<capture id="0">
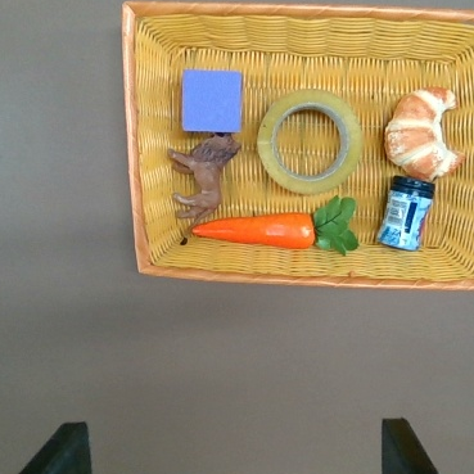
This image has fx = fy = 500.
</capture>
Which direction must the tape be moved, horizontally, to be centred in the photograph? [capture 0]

left

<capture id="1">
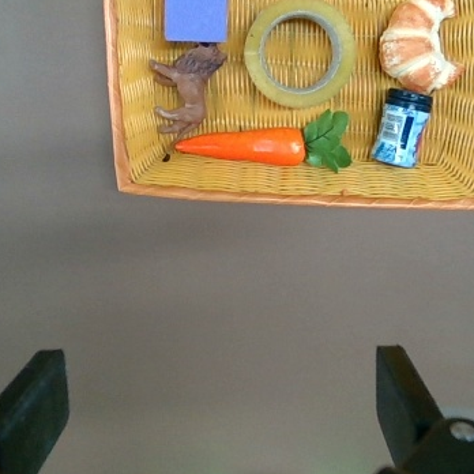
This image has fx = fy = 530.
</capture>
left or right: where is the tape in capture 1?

right

